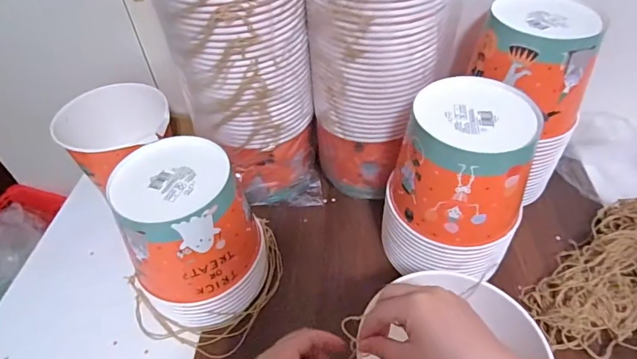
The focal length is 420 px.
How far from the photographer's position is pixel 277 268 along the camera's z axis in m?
0.579

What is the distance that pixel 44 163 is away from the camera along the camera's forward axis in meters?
1.067

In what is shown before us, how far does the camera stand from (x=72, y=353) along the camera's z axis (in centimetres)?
51.2

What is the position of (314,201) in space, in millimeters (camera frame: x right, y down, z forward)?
(-6, 34, 662)

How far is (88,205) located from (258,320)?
329 mm

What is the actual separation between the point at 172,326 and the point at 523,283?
458mm

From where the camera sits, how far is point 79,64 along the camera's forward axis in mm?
1091

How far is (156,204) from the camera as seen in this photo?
0.439 metres

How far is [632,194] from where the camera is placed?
0.651 metres

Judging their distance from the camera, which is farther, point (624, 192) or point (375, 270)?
point (624, 192)

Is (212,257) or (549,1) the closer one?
(212,257)

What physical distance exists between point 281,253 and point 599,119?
22.18 inches

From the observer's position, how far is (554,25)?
0.507m

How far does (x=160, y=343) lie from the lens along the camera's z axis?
51.6 centimetres

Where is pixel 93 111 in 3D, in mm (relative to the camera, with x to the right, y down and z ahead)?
(-368, -111, 687)

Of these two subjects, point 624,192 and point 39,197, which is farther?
point 39,197

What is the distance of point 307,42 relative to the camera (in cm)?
51.4

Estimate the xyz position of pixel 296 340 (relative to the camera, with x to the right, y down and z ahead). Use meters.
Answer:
(-0.019, 0.138, 0.362)

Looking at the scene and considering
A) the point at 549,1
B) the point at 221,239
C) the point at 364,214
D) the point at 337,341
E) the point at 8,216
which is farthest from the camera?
the point at 8,216

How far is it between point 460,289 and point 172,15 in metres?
0.410

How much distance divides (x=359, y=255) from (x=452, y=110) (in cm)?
24.3

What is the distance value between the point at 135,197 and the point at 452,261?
0.374 metres

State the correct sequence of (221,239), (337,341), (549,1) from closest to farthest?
1. (337,341)
2. (221,239)
3. (549,1)
